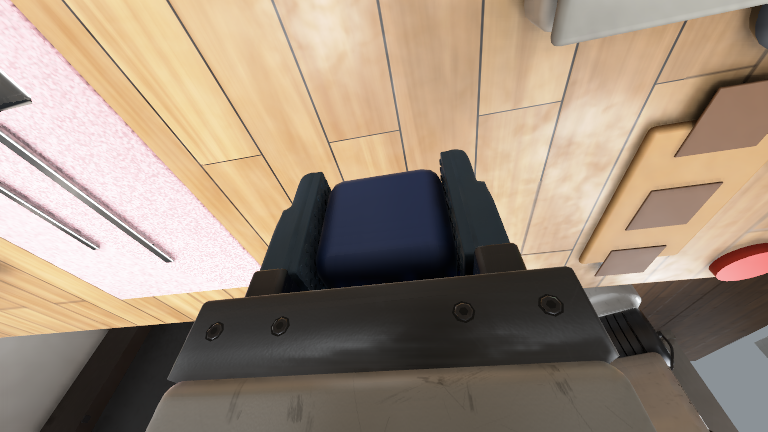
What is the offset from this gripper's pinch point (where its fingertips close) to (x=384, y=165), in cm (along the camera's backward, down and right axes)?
(-23.6, -5.7, -0.1)

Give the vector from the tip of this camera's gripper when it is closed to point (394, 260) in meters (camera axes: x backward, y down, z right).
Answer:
(0.042, 0.025, 0.002)

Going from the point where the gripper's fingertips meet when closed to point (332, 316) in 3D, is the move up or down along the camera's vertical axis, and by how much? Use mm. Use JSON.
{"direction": "down", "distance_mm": 35}

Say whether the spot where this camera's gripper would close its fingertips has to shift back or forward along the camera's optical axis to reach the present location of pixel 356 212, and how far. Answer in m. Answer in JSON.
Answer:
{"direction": "back", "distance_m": 0.027}

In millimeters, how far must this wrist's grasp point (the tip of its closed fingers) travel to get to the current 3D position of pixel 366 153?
234

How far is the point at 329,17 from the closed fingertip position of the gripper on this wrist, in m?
0.212

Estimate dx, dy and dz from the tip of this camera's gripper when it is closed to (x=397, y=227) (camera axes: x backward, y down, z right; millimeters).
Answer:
(36, 15, 3)

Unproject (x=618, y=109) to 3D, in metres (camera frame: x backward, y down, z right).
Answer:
(-0.309, -0.119, 0.263)

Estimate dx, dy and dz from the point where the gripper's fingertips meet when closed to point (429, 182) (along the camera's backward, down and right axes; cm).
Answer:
(2.3, -0.2, 1.6)

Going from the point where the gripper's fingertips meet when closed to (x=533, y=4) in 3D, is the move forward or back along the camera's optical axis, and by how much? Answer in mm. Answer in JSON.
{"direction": "forward", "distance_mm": 83}

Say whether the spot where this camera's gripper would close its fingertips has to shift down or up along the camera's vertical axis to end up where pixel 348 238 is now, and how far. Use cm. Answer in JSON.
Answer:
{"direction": "down", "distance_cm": 1.9}

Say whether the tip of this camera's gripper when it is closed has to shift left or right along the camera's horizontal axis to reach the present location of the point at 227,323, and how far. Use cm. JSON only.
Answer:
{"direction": "left", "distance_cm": 4.1}

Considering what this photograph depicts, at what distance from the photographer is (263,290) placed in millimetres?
81

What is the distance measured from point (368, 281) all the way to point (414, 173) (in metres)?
0.048

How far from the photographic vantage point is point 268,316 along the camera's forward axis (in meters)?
0.069

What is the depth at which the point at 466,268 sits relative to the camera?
8.3 cm

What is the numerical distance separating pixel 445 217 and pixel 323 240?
0.044 m

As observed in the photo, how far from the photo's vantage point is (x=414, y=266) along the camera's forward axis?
88 mm

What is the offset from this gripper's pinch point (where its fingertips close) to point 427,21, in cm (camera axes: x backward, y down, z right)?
(-11.9, -16.6, 3.8)

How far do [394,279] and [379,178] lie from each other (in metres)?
0.044
